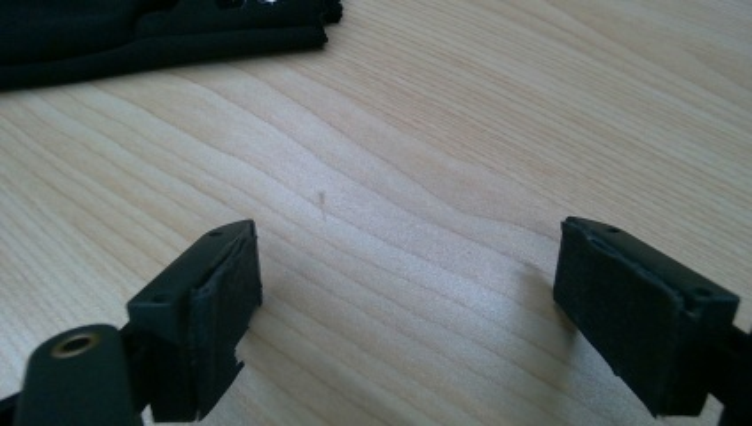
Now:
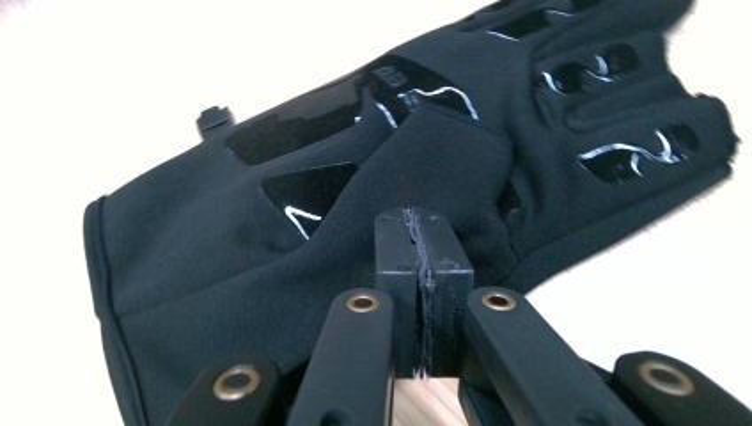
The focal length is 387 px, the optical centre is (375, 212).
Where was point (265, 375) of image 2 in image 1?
on the gripper
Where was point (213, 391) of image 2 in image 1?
on the gripper
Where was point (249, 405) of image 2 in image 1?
on the gripper
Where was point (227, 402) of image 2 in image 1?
on the gripper
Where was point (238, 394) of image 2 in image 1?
on the gripper
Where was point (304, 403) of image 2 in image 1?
on the gripper
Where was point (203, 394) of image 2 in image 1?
on the gripper
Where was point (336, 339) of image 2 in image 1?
on the gripper
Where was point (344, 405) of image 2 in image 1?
on the gripper
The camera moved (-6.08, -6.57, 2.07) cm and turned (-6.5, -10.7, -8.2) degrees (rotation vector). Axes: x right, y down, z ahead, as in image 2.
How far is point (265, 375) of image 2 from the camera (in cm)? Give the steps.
In image 1: it moves with the camera, so can't triangulate
Depth by eye ≈ 5.6 cm
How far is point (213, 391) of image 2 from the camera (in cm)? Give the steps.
In image 1: it moves with the camera, so can't triangulate
Depth by eye ≈ 5.3 cm
